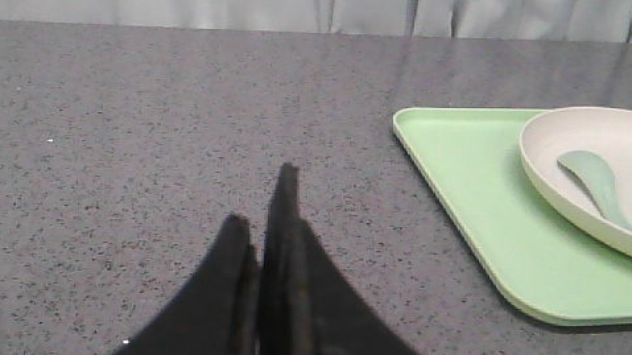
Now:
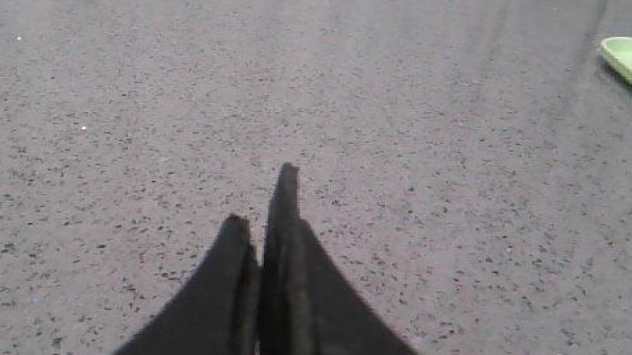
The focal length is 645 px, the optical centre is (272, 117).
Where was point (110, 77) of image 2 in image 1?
out of view
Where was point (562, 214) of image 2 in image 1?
hidden
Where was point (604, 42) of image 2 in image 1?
[396, 116]
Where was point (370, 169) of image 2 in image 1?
hidden
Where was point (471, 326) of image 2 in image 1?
out of view
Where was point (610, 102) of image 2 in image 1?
[394, 185]
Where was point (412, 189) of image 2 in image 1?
hidden
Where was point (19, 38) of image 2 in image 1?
out of view
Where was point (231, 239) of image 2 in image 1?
on the gripper
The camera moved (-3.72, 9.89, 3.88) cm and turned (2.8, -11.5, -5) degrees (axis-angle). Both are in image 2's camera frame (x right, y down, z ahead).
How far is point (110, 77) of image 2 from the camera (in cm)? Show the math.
In image 1: out of view, so can't triangulate
Estimated depth ≈ 40.1 cm
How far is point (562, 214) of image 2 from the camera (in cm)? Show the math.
In image 1: hidden, so can't triangulate
Estimated depth ≈ 29.7 cm
